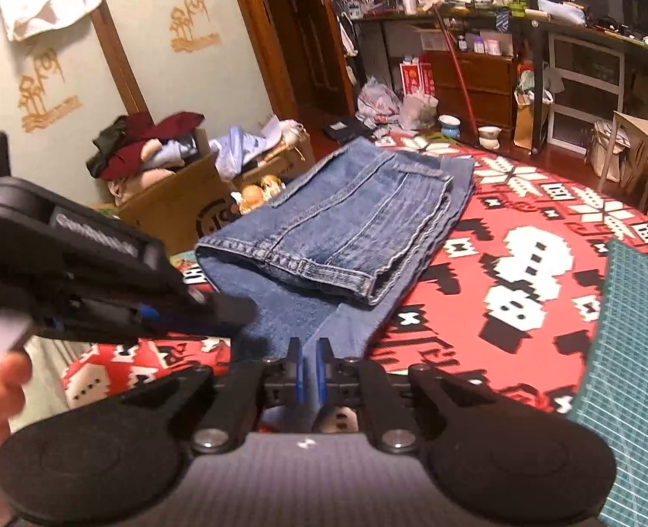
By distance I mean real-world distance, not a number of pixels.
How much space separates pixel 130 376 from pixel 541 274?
360 mm

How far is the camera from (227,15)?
123.1 cm

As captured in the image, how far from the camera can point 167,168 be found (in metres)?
1.033

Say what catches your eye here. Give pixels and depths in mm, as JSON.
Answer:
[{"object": "red tablecloth", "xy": [532, 260], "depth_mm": 248}]

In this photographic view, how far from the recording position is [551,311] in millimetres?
206

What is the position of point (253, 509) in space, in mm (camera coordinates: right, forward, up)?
(-10, 38, -38)

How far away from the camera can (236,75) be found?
1430mm

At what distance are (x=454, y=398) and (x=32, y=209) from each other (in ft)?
0.484

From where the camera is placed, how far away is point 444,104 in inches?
64.36

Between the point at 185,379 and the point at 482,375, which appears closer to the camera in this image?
the point at 185,379

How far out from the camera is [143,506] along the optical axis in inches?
1.32

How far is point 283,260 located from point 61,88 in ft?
4.505

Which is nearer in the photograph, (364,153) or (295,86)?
(364,153)

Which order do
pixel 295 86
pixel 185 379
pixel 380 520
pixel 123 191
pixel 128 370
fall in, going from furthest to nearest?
pixel 295 86 > pixel 123 191 > pixel 128 370 > pixel 185 379 > pixel 380 520

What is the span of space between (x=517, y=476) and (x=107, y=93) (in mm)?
1540

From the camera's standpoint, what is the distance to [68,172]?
0.981m

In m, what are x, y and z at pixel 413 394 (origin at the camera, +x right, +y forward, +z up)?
(0.025, 0.080, -0.035)

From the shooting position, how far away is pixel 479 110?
4.881 feet
